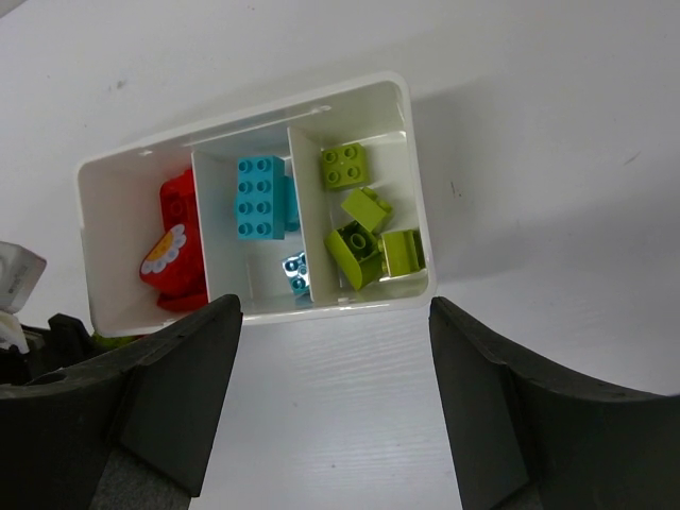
How far is the yellow-green lego at (x=364, y=206) laterally from where the fingertips are in cm? Just the number. Use signs: + is right.
Answer: 1.6
With 6 centimeters more along my pointing direction, would I still be short of the green brick at (x=400, y=247)?
Answer: yes
The yellow-green lego at (x=364, y=206): how far in front of the fingers, along the direction the hand points in cm? Just the number.
Answer: 14.6
Lateral offset direction of the green brick at (x=400, y=247) relative to the TCP: left or right?
Answer: right
